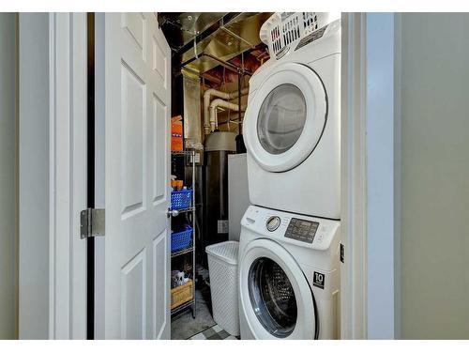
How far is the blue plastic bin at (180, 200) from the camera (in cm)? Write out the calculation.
Edges: (170, 199), (192, 199)
True size ≈ 17.5 cm
Size in pixels = 192 - 170 = 22 px
Focal length ≈ 220 px
Depth = focal length × true size / size in pixels = 220 × 17.5 / 22 = 175.0 cm
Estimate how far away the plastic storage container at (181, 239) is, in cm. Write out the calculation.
Edges: (185, 226), (185, 249)
True size ≈ 18.8 cm
Size in pixels = 249 - 226 = 23 px
Depth = focal length × true size / size in pixels = 220 × 18.8 / 23 = 179.8 cm
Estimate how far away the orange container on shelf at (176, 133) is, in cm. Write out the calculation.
Edges: (177, 115), (177, 151)
True size ≈ 30.4 cm
Size in pixels = 151 - 115 = 36 px
Depth = focal length × true size / size in pixels = 220 × 30.4 / 36 = 185.8 cm
